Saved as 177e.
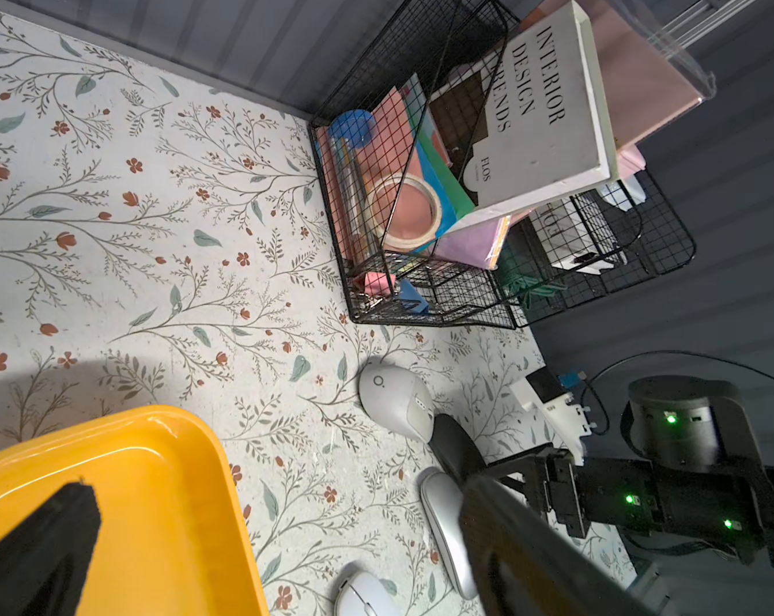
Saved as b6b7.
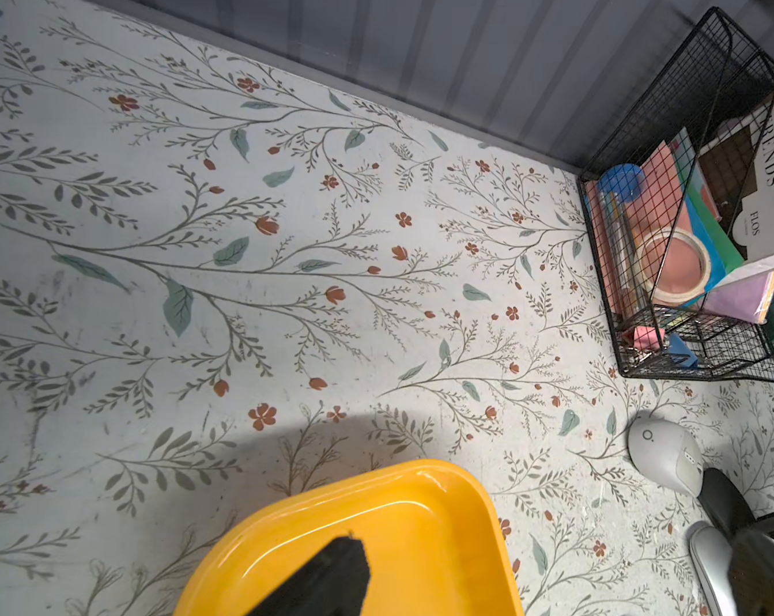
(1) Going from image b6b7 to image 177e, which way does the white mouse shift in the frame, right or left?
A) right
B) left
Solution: B)
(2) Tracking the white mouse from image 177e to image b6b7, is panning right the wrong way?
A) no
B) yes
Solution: A)
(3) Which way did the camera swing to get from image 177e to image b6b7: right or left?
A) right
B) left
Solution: B)
